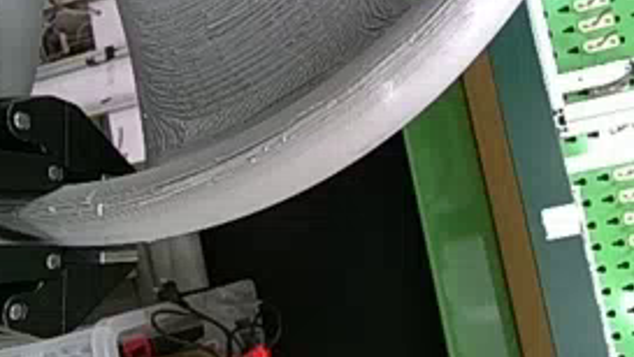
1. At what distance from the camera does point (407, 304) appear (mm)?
From the viewpoint of this photo, point (407, 304) is 1214 mm away.
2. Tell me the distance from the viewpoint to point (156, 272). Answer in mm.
In this image, the depth of point (156, 272) is roughly 1191 mm.
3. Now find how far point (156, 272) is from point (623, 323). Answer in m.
The distance from point (623, 323) to point (156, 272) is 1.069 m.
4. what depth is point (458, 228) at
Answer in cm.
The distance from the camera to point (458, 228) is 43.7 cm.
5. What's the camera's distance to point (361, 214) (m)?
The distance between the lens and point (361, 214) is 1.257 m.
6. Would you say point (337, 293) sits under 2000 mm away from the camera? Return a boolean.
True
